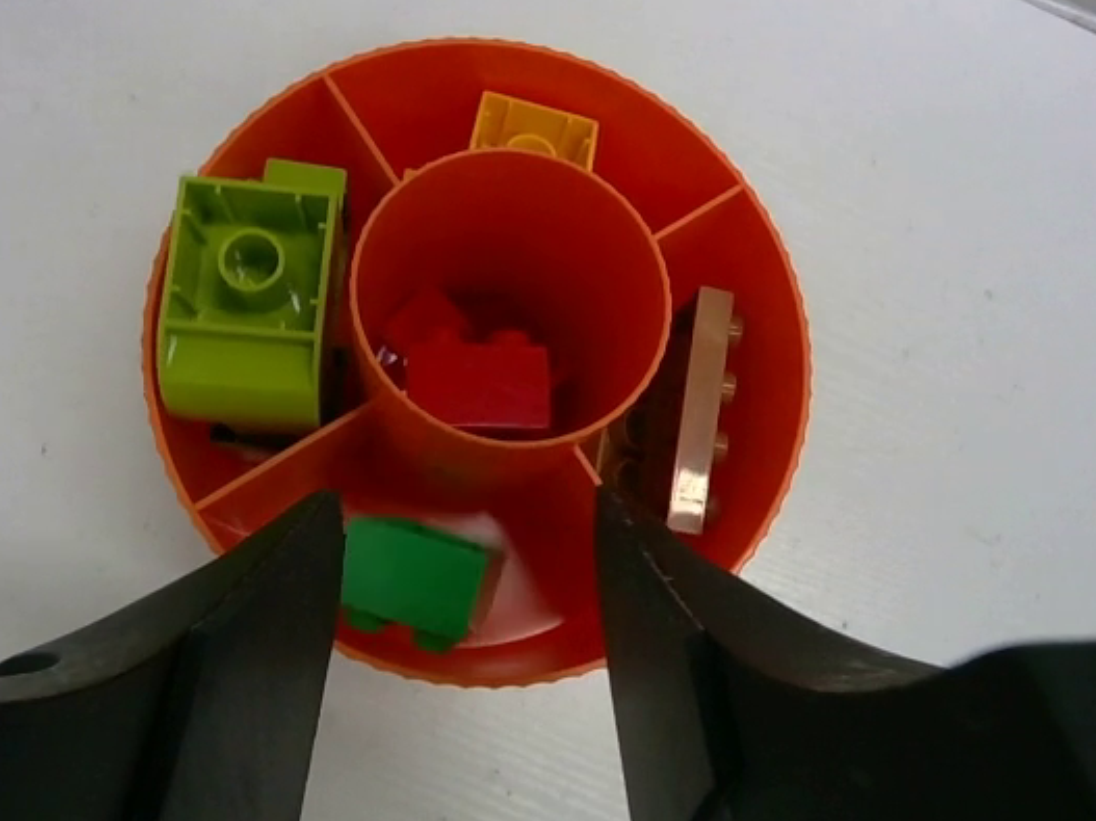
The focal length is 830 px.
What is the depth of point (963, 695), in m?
0.037
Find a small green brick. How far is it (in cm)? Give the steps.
Position in the image: (412, 574)
Endpoints: (396, 623), (423, 527)
Span in pixels = √((423 − 396)² + (623 − 527)²) = 100 px
Physical span ≈ 2.2 cm
Depth = focal length × physical span ÷ span in pixels = 830 × 2.2 ÷ 100 = 18.3 cm
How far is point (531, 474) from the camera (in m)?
0.174
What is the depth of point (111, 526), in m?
0.246
